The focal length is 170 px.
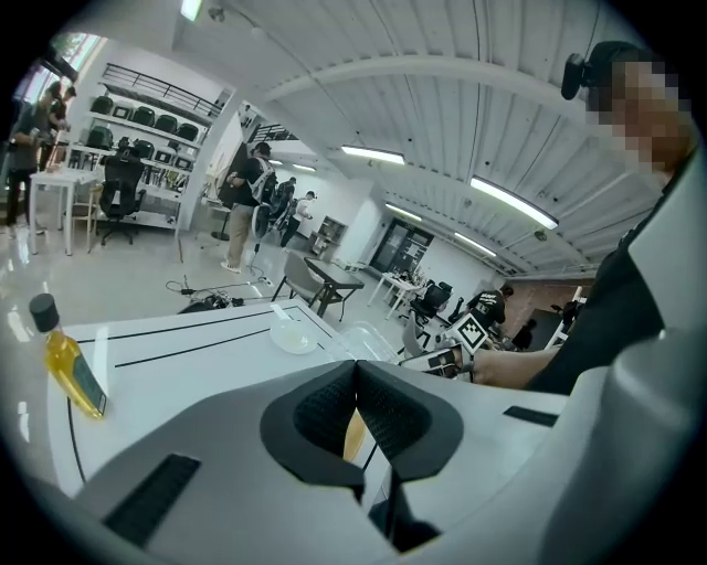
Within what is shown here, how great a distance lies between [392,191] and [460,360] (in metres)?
5.524

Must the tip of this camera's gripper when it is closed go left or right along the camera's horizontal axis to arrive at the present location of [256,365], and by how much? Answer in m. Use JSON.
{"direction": "left", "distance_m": 0.252}

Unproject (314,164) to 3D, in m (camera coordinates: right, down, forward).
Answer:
(-1.447, -4.081, 5.131)

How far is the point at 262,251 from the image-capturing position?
11.321 ft

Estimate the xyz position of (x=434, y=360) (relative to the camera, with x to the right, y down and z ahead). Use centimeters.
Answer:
(15.0, 15.1, 28.1)

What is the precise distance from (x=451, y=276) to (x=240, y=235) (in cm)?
541.3

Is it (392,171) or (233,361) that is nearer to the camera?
(233,361)

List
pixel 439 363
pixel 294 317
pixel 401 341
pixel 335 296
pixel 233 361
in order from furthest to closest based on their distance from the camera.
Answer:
1. pixel 401 341
2. pixel 335 296
3. pixel 294 317
4. pixel 233 361
5. pixel 439 363

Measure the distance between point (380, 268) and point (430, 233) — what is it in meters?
1.952

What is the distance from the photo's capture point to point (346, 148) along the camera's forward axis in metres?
2.630

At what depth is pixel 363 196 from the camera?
187.66 inches

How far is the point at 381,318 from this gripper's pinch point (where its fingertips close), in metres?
3.417

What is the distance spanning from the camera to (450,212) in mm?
4064

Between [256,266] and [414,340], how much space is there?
105.62 inches

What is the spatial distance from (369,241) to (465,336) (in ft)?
17.843

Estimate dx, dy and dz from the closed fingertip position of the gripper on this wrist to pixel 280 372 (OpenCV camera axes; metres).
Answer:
(-0.202, 0.184, 0.268)

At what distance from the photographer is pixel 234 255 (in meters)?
2.123

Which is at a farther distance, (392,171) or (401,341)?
(392,171)

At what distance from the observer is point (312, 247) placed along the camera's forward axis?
5330mm

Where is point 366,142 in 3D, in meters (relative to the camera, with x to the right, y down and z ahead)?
(0.224, -2.858, 2.891)

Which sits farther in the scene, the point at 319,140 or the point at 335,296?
the point at 319,140

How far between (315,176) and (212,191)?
3431 mm

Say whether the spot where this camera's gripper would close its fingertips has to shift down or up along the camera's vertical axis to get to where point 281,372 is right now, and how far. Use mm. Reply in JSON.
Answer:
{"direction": "down", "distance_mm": 185}

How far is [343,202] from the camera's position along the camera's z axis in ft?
16.334

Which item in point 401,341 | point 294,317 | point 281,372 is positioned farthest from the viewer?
point 401,341

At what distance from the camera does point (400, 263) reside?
17.157ft

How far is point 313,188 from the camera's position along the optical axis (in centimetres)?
531.9
